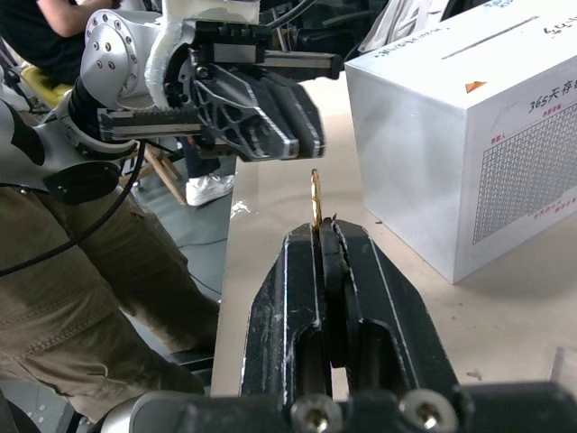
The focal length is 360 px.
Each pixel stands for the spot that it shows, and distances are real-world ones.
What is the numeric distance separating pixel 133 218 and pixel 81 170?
15.41 inches

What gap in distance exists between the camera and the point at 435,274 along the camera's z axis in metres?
0.27

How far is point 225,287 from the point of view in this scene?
1.029ft

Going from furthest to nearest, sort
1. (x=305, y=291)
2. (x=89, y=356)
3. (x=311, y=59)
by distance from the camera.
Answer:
(x=89, y=356) → (x=311, y=59) → (x=305, y=291)

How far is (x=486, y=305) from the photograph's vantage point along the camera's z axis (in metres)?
0.24

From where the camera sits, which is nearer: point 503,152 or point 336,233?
point 336,233

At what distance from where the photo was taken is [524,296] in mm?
243

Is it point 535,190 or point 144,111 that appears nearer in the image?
point 144,111

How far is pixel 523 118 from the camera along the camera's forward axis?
195 mm

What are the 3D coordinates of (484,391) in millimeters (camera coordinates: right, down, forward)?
(28, 25, 49)

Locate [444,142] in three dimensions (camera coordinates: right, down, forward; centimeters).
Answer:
(9.2, -4.2, 20.3)

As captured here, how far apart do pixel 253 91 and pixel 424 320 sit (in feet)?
0.28

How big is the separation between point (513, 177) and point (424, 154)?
2.23 inches

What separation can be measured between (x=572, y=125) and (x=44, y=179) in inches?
15.43

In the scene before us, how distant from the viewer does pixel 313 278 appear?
2.72 inches

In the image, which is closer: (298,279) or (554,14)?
(298,279)

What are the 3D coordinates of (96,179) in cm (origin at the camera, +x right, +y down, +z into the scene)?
(-17.1, -3.4, 32.1)

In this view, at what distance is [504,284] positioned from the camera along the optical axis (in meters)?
0.25

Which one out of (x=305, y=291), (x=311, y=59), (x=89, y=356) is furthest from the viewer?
(x=89, y=356)

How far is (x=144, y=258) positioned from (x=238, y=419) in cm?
71.7

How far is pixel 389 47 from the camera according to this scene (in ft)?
0.90

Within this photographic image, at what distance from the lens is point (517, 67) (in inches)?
7.72

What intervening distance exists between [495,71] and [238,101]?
16.4 centimetres
